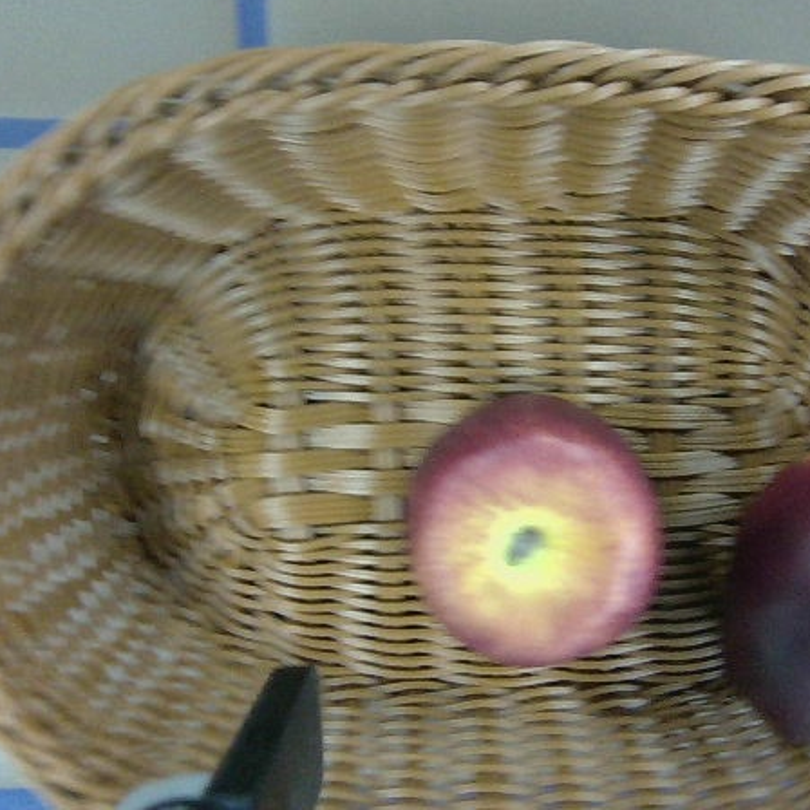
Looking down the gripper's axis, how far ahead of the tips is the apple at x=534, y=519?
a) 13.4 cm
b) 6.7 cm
b

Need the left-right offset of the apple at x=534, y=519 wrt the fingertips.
Left by 0.5 cm

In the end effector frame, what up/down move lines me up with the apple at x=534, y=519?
Up by 1.2 cm

